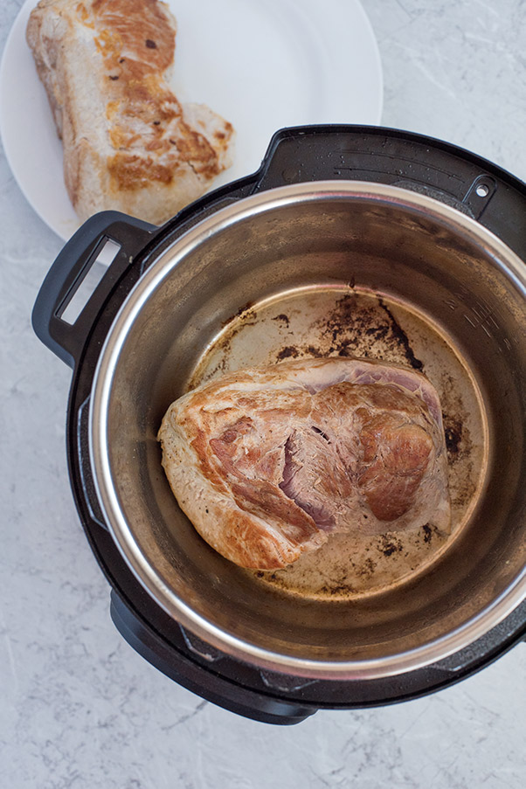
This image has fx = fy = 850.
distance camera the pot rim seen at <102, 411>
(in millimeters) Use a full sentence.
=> The camera is separated from the pot rim seen at <102, 411> by 411 millimeters.
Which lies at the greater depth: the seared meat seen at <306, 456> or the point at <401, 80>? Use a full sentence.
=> Checking the seared meat seen at <306, 456> against the point at <401, 80>, the farther from the camera turns out to be the point at <401, 80>.
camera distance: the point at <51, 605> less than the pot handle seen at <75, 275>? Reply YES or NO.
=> NO.
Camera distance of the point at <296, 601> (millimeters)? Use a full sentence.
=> The point at <296, 601> appears at a camera distance of 498 millimeters.
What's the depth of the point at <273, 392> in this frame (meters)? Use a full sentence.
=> The distance between the lens and the point at <273, 392> is 0.458 meters.
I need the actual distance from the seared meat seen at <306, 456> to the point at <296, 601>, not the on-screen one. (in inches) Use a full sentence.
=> The segment joining the seared meat seen at <306, 456> and the point at <296, 601> has a length of 3.9 inches.
